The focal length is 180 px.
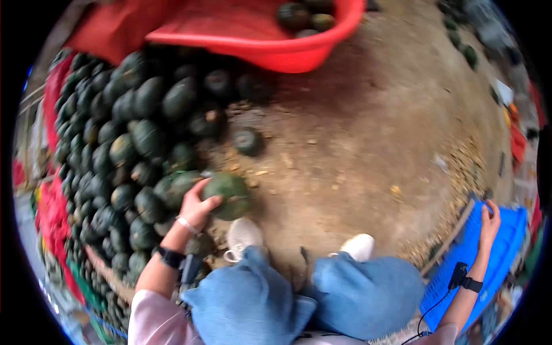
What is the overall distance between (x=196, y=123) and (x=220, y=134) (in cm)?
9.6

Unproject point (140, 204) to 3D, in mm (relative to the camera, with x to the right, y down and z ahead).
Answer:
(-385, 95, 356)

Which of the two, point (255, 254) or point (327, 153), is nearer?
point (255, 254)

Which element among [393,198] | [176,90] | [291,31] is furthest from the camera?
[393,198]

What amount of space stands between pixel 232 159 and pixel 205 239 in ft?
0.864

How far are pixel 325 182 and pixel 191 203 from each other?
35.3cm

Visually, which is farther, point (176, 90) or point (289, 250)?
point (289, 250)

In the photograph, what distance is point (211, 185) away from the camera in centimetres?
34.6

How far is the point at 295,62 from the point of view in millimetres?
373

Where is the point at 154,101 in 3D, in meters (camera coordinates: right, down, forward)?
(-0.310, -0.163, 0.319)

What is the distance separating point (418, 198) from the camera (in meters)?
0.493

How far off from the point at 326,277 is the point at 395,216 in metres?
0.436

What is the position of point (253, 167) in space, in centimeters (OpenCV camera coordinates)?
(-8.4, -0.4, 49.3)

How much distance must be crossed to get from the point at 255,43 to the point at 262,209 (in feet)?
1.383

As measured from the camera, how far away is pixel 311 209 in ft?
1.640

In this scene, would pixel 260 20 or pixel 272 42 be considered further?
pixel 260 20

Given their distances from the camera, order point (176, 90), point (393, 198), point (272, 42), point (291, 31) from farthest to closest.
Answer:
point (393, 198) → point (291, 31) → point (176, 90) → point (272, 42)

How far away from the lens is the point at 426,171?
0.481 meters

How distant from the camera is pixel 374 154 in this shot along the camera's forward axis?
481 mm

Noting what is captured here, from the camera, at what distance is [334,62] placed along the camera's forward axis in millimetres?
444

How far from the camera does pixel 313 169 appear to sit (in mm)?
489

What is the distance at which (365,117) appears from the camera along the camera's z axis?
46.8 centimetres

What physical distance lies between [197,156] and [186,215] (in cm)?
20.8
